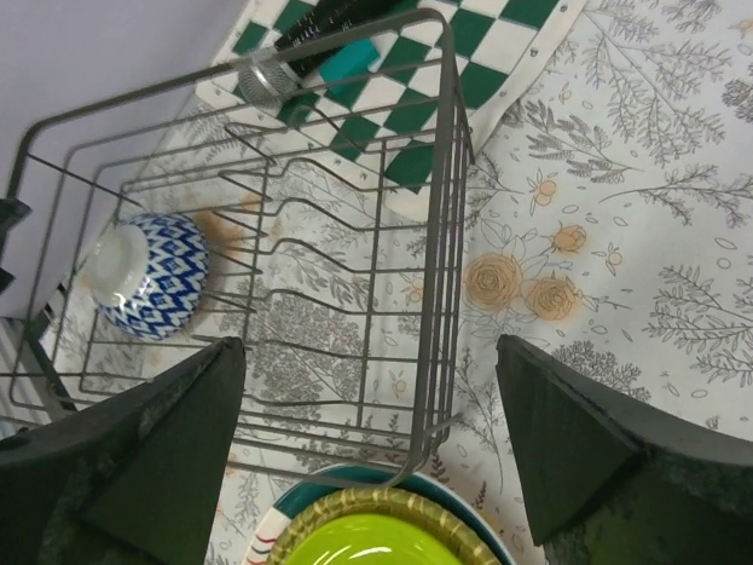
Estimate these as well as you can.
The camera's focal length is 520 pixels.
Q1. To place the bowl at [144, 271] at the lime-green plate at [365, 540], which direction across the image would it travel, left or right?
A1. Right.

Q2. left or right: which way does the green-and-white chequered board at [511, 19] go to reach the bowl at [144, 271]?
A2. Left.

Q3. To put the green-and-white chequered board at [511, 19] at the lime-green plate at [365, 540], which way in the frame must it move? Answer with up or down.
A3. Down.

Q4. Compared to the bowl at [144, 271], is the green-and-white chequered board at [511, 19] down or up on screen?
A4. Up.

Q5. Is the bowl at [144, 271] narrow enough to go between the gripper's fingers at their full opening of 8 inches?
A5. Yes.

